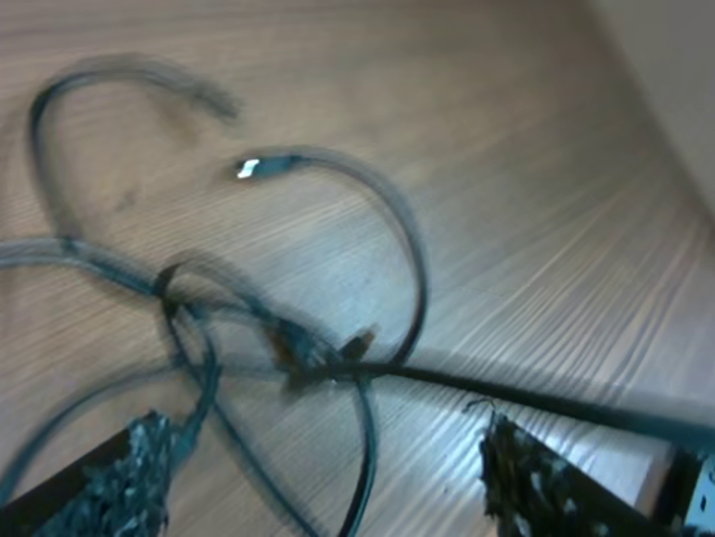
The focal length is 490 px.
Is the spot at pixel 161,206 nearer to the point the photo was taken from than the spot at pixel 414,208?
yep
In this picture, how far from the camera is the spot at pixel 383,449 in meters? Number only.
0.288
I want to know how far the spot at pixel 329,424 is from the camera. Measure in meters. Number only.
0.273
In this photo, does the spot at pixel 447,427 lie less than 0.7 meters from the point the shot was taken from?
yep
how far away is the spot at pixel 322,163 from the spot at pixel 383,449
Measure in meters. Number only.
0.188
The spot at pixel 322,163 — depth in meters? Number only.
0.329
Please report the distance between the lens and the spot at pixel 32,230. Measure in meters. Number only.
0.215
